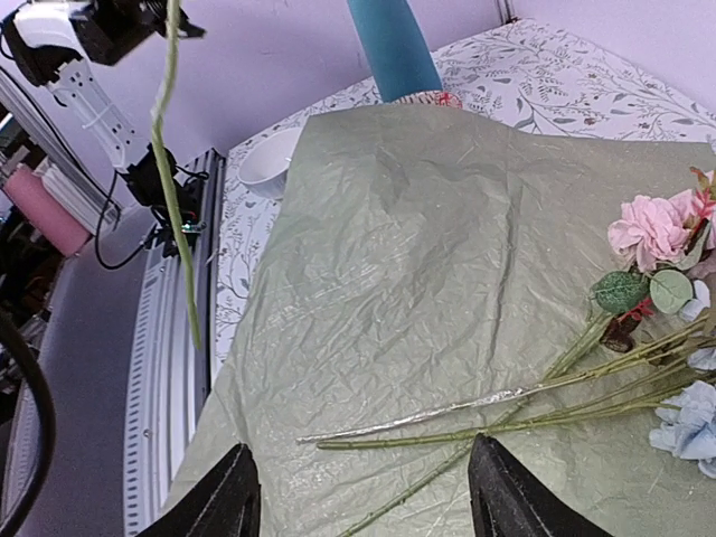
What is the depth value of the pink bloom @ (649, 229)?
22.9cm
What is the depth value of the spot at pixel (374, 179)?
38.5cm
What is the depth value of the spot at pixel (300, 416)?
32.0cm
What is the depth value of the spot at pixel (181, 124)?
72.6cm
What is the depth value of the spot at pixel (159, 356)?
44.1cm
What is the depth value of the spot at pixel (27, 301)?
226.7cm
